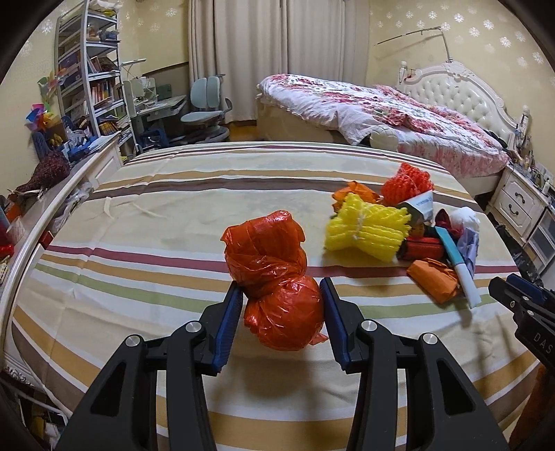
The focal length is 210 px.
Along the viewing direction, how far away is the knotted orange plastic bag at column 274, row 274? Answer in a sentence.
From the look of it, the knotted orange plastic bag at column 274, row 274 is 105 mm from the camera.
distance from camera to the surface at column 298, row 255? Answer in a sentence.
From the lens, the surface at column 298, row 255 is about 114 mm away.
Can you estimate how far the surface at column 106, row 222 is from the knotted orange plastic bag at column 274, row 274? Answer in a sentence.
Going straight from the knotted orange plastic bag at column 274, row 274 to the surface at column 106, row 222 covers 280 mm.
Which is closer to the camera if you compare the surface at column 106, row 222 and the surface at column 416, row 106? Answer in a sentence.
In the comparison between the surface at column 106, row 222 and the surface at column 416, row 106, the closer to the camera is the surface at column 106, row 222.
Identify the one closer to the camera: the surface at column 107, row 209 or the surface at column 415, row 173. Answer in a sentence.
Of the surface at column 107, row 209 and the surface at column 415, row 173, the lower depth value goes to the surface at column 415, row 173.
